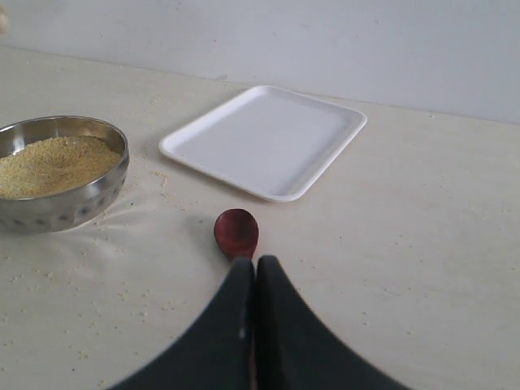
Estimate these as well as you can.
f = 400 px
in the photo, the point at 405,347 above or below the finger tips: below
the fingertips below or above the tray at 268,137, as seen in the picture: below
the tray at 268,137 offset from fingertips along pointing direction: 426mm
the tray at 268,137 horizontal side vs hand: right
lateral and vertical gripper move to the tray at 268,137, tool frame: right by 19mm, then down by 66mm
